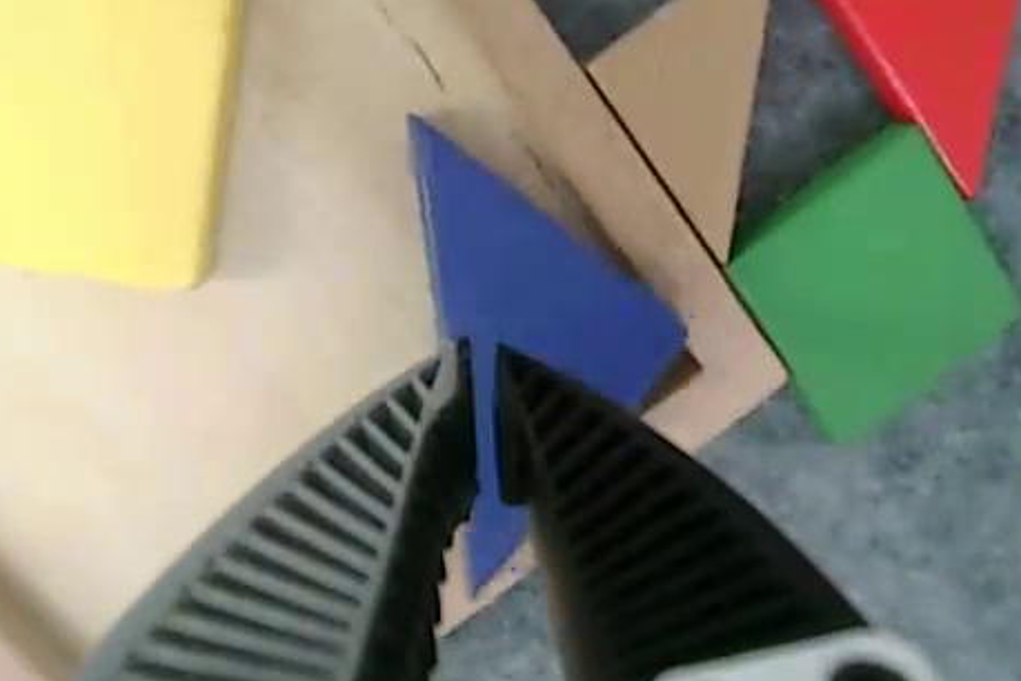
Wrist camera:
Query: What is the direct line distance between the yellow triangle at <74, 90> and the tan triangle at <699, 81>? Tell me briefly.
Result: Close to 8.6 cm.
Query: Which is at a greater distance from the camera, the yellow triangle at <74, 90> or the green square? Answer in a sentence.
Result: The green square is further away.
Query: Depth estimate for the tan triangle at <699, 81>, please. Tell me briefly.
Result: 15.0 cm, roughly.
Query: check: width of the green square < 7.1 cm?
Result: yes
